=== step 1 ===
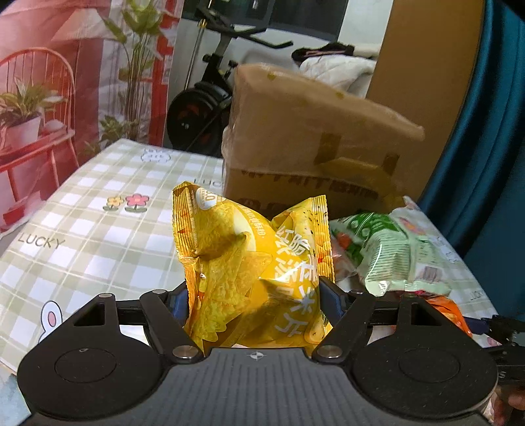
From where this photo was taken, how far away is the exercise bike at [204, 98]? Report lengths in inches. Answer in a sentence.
The z-distance from the camera to the exercise bike at [204, 98] is 47.7 inches.
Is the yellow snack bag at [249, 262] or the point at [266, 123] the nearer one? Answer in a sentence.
Of the point at [266, 123] and the yellow snack bag at [249, 262], the one nearer the lens is the yellow snack bag at [249, 262].
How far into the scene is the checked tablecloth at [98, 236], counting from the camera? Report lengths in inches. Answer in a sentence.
In this image, the depth of the checked tablecloth at [98, 236] is roughly 11.4 inches.
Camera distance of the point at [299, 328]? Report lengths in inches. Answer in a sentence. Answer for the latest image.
The z-distance from the camera to the point at [299, 328] is 4.6 inches.
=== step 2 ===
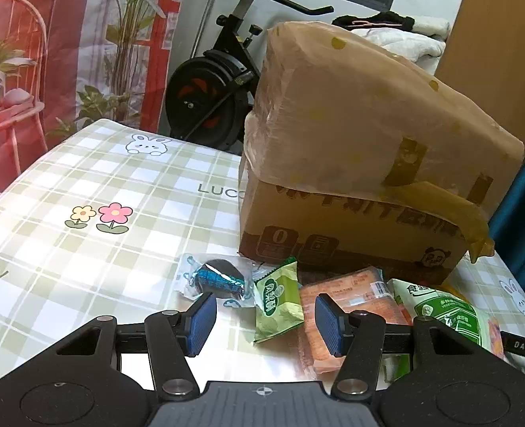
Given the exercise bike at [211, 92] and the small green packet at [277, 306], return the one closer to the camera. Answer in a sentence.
Comparing the exercise bike at [211, 92] and the small green packet at [277, 306], the smaller distance from the camera belongs to the small green packet.
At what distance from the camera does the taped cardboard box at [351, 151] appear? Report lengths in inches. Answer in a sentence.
The camera is separated from the taped cardboard box at [351, 151] by 9.1 inches.
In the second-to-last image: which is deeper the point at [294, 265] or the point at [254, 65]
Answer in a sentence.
Given the point at [294, 265] and the point at [254, 65], the farther one from the lens is the point at [254, 65].
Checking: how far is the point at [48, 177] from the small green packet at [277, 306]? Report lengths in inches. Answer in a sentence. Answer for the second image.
The Euclidean distance from the point at [48, 177] to the small green packet at [277, 306] measures 13.6 inches.
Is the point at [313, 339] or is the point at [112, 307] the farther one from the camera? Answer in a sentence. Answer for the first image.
Comparing how far the point at [313, 339] and the point at [112, 307] are from the camera, the farther is the point at [313, 339].
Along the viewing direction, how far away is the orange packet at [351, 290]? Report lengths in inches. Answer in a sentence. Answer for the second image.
The estimated depth of the orange packet at [351, 290] from the camera is 9.4 inches.
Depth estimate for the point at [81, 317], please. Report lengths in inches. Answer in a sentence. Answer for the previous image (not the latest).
The point at [81, 317] lies at roughly 2.7 inches from the camera.
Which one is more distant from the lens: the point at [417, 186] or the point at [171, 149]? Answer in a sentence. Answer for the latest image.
Between the point at [417, 186] and the point at [171, 149], the more distant from the lens is the point at [171, 149].
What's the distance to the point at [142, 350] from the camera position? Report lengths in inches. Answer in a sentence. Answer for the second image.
The camera's distance to the point at [142, 350] comes out to 3.4 inches.
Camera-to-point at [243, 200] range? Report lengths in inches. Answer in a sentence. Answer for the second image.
The camera sees the point at [243, 200] at a depth of 13.7 inches.
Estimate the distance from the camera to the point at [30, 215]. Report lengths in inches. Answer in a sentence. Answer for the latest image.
The distance from the camera to the point at [30, 215] is 10.4 inches.
